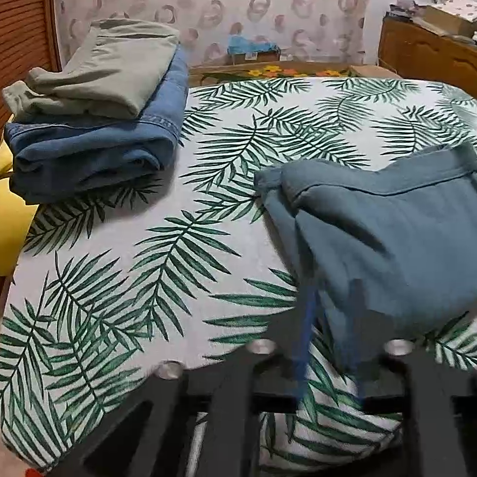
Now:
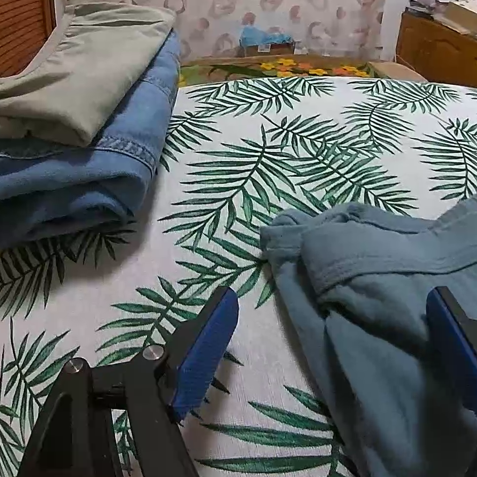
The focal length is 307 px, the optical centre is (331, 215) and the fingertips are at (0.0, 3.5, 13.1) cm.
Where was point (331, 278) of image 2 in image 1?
[299, 188]
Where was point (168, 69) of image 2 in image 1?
[181, 72]
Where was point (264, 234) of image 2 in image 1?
[256, 176]
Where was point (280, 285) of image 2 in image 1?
[267, 205]
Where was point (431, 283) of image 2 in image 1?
[369, 198]
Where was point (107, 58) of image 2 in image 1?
[142, 61]
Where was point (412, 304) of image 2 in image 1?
[354, 206]
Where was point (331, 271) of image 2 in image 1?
[299, 184]
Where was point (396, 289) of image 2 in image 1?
[342, 195]
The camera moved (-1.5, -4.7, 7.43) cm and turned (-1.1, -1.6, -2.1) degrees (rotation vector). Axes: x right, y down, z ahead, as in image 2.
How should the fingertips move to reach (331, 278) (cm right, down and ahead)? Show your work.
Match in image 1: (299, 188)
Lens distortion: small
Without the rotation = (299, 188) rotated by (1.1, 1.6, 2.1) degrees = (309, 181)
Disparity in y = 181 - 278 = -97 px
Pixels from centre = 181 - 215 = -34 px
Depth = (focal length * move down - pixels from centre * move ahead) / disparity = (307 * (-4.7) - (-34) * 7.43) / (-97) = (-1442.9 - (-252.62)) / (-97) = -1190.28 / (-97) = 12.3 cm
Right of the camera = (x - centre x) * depth / focal length = (331 - 331) * 12.3 / 307 = 0.0 cm
Down from the camera = (y - centre y) * depth / focal length = (278 - 215) * 12.3 / 307 = 2.5 cm
From the fingertips = (right, down, depth) - fingertips = (0.0, 2.5, 12.3) - (0.0, 3.5, 13.1) = (0.0, -1.0, -0.8) cm
If I closed now, would that point be between the fingertips? maybe
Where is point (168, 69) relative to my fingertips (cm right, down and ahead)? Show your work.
Match in image 1: (181, 72)
Lens distortion: too large to triangulate
Depth by eye: about 21.2 cm
Right of the camera: about -13.9 cm
Down from the camera: about -12.5 cm
From the fingertips = (right, down, depth) - fingertips = (-13.9, -12.5, 21.2) - (0.0, 3.5, 13.1) = (-13.9, -16.0, 8.1) cm
If I closed now, would that point be between the fingertips? no
